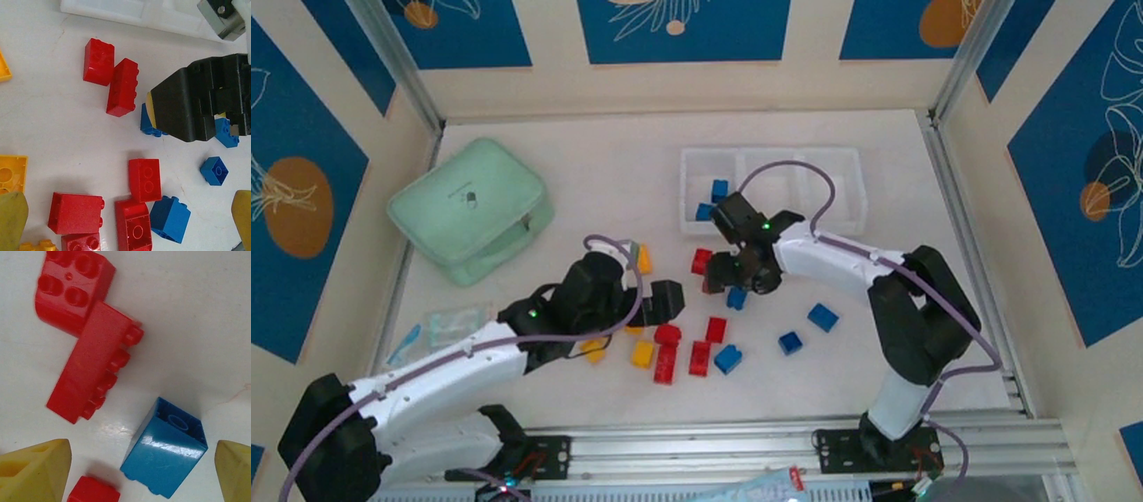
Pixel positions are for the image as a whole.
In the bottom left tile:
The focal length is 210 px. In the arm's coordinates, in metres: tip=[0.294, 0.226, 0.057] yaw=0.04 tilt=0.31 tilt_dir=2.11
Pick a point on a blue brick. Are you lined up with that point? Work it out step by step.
Blue brick: at (165, 452)
Going straight down, the gripper lands at: (146, 439)
Gap right in the picture ~ 0.010 m
Gap up in the picture ~ -0.006 m
Picture right, in the arm's axes = (cos(yaw), sin(yaw)) = (cos(0.04), sin(0.04)) = (0.999, 0.040)
Picture up, in the arm's axes = (-sin(yaw), cos(yaw)) = (-0.040, 0.999)
Move = gap right * picture right + gap up * picture up = 0.010 * (0.999, 0.040) + (-0.006) * (-0.040, 0.999) = (0.010, -0.006) m
New position = tip + move = (0.294, 0.226) + (0.010, -0.006) = (0.304, 0.220) m
Distance to move = sqrt(0.010**2 + (-0.006)**2) = 0.012 m
Lined up (within 0.02 m)? 0.012 < 0.02, so yes
